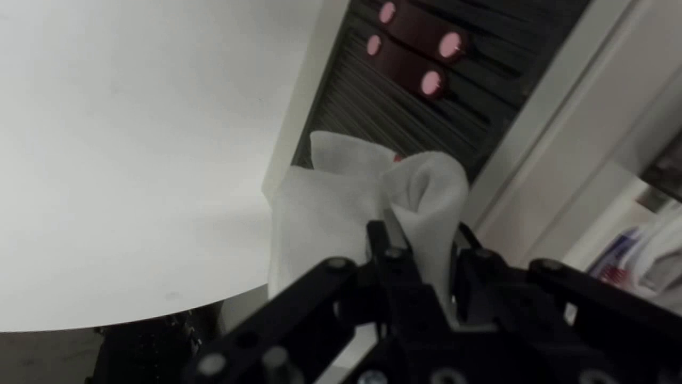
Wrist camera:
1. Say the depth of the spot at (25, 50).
about 31.4 centimeters
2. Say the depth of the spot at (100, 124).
about 37.3 centimeters
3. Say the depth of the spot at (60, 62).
about 32.9 centimeters
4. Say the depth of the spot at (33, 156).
about 36.5 centimeters
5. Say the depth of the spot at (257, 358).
about 8.4 centimeters
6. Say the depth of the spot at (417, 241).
about 14.3 centimeters
